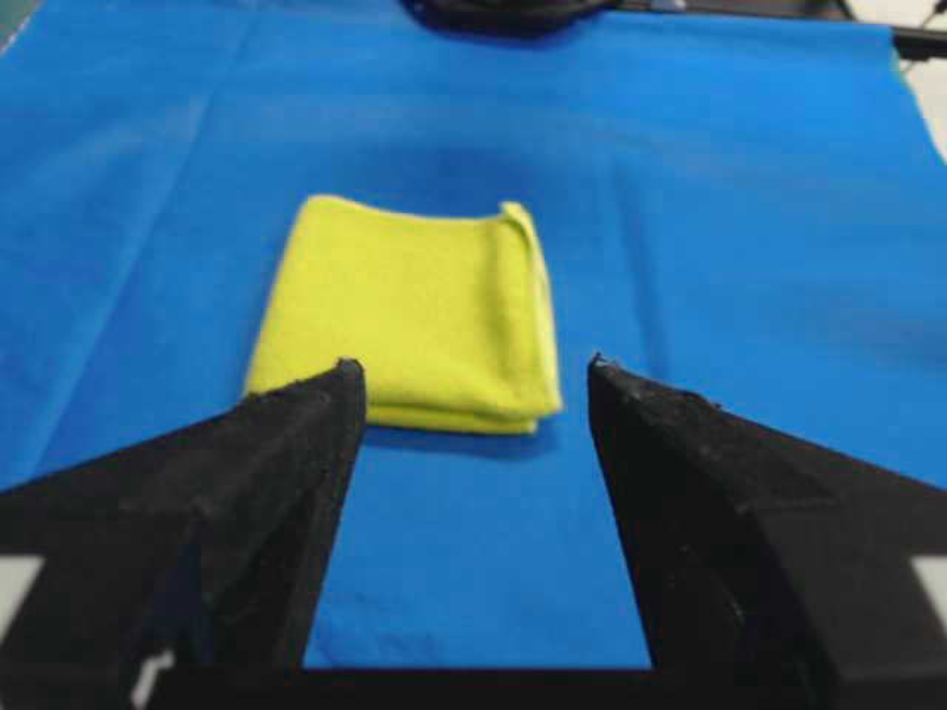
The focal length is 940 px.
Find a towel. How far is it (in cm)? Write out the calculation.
Pixel: (407, 317)
Edges: (264, 310), (554, 320)
Span in the image = √((554 - 264)² + (320 - 310)²) = 290 px
Real span ≈ 14.6 cm
Distance = focal length × real span / span in the image = 940 × 14.6 / 290 = 47.3 cm
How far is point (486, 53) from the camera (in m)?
0.741
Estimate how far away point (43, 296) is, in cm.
50.6
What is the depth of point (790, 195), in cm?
61.8
